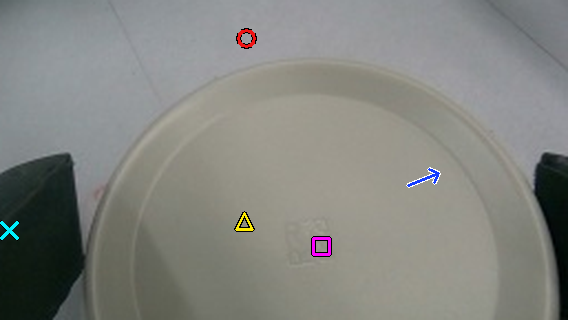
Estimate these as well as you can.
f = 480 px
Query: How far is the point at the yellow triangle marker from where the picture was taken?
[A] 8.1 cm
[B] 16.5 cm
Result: A
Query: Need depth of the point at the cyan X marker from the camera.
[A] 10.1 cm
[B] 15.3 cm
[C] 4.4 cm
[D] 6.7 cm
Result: D
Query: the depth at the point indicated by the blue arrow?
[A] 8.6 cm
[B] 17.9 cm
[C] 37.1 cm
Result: A
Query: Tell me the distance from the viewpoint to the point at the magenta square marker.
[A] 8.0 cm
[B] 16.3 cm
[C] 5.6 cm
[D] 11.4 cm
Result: A
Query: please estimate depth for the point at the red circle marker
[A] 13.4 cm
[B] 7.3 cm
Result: A
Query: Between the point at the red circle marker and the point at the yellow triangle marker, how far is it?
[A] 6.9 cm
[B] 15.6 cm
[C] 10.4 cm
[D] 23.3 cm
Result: A
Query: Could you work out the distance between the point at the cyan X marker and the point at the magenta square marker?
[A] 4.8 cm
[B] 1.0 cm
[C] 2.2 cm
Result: A
